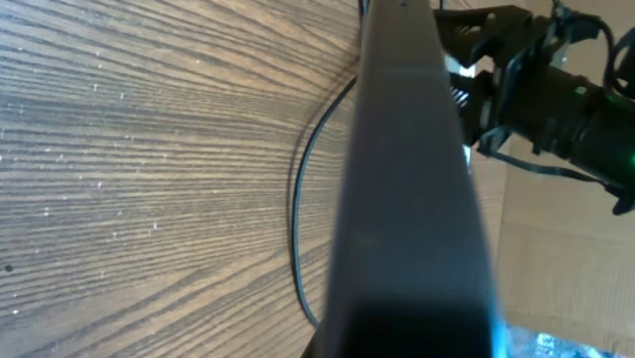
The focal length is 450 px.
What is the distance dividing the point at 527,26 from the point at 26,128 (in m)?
0.299

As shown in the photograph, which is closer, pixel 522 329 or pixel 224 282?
pixel 224 282

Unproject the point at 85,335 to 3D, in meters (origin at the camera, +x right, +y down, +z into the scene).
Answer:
(-0.109, 0.074, 0.225)

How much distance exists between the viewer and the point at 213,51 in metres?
0.261

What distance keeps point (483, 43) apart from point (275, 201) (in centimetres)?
18.3

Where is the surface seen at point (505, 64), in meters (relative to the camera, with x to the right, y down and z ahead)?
(0.125, -0.077, 0.284)

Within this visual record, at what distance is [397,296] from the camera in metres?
0.044

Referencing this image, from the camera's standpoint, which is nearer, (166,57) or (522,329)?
(166,57)

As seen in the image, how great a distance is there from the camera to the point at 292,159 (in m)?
0.330

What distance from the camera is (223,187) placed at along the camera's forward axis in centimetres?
28.1

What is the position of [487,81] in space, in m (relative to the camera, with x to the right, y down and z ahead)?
(0.124, -0.071, 0.314)

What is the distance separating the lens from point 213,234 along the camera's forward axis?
28.0cm

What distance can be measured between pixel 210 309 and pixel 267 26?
0.596ft

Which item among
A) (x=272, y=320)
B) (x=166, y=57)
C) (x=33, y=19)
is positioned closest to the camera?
(x=33, y=19)

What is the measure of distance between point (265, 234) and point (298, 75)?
0.379 ft

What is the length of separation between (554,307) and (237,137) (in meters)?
0.821

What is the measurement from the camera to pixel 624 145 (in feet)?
0.864

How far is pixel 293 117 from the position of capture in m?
0.325

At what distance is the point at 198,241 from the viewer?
27.1cm

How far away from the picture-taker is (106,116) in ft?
0.714

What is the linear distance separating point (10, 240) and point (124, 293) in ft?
0.201

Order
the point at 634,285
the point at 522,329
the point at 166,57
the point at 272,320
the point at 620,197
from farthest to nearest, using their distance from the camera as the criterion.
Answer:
the point at 522,329 → the point at 634,285 → the point at 272,320 → the point at 620,197 → the point at 166,57

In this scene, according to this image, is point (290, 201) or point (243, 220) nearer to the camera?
point (243, 220)
